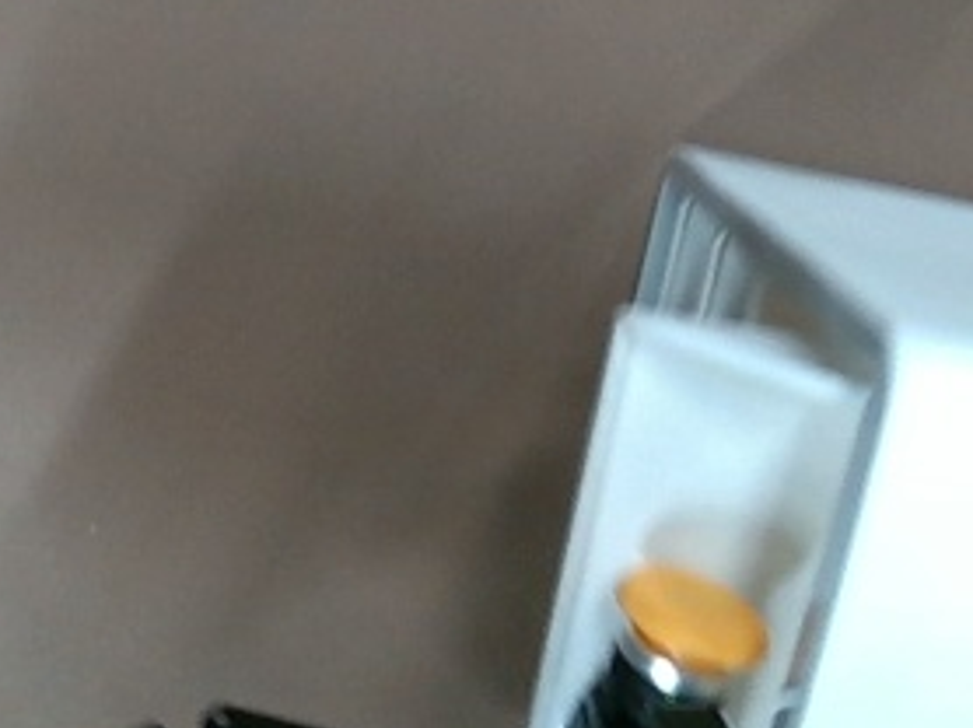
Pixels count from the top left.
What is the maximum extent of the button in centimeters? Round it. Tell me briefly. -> I'd put the button at 4 centimeters.
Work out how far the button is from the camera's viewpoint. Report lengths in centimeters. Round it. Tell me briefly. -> Looks like 34 centimeters.
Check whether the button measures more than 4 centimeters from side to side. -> No.
